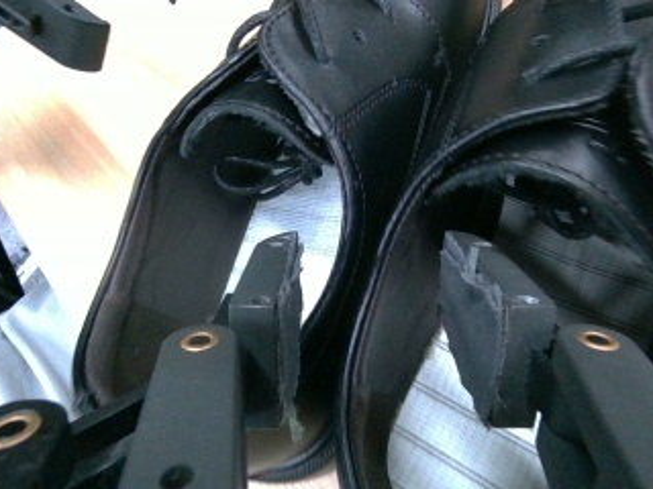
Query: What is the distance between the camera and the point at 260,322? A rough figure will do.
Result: 0.07 m
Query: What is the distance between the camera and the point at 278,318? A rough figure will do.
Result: 0.07 m
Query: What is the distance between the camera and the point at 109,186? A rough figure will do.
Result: 0.28 m
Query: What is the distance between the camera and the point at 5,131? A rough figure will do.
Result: 0.34 m
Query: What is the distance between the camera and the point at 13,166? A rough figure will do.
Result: 0.32 m
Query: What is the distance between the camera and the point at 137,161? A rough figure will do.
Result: 0.27 m
